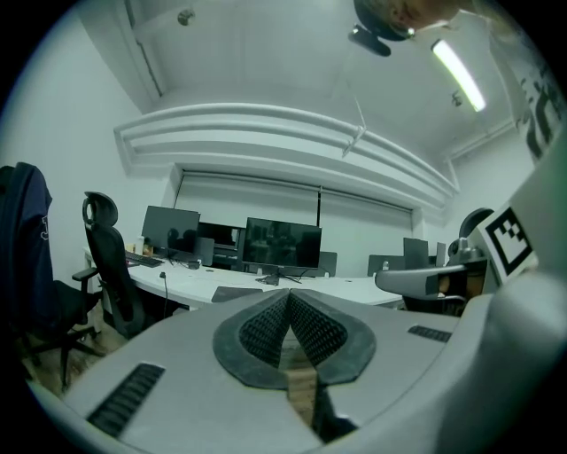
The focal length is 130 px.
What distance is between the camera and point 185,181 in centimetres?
136.5

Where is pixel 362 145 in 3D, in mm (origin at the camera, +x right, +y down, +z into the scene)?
(770, -802, 1114)

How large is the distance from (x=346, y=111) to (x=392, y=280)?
1691 millimetres

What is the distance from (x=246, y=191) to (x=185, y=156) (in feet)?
2.72

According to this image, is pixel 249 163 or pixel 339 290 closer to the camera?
pixel 339 290

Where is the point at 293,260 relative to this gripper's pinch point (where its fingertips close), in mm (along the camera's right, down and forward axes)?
(54, 213, 909)

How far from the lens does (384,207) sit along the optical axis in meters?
1.71

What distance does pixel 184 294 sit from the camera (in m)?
0.48

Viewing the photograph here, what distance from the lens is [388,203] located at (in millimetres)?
1704

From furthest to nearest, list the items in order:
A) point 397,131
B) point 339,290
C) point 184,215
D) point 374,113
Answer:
point 397,131
point 374,113
point 184,215
point 339,290

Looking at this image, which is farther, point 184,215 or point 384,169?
point 384,169

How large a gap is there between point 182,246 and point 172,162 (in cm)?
102.6

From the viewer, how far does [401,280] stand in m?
0.12

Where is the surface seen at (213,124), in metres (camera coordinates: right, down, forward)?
(-0.649, -0.920, 0.956)

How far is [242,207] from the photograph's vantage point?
1427 millimetres

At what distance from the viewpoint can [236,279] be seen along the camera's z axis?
857mm

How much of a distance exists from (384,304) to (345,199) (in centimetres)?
132.1

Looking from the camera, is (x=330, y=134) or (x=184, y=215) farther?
(x=330, y=134)

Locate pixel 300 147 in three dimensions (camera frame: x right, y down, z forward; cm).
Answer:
(15.6, -81.5, 127.2)

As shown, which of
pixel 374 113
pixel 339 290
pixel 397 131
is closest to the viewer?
pixel 339 290

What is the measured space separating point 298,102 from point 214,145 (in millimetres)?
986

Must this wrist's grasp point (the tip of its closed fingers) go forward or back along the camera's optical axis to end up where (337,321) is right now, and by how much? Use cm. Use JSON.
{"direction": "back", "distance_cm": 5.3}

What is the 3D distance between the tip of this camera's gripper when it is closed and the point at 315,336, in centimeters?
4.5

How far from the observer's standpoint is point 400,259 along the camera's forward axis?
123.1 cm

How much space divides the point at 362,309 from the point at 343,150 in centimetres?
162.7

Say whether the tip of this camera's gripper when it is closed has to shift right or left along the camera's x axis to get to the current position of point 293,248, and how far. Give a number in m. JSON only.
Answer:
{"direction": "right", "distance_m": 0.054}

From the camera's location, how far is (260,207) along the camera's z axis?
4.781ft
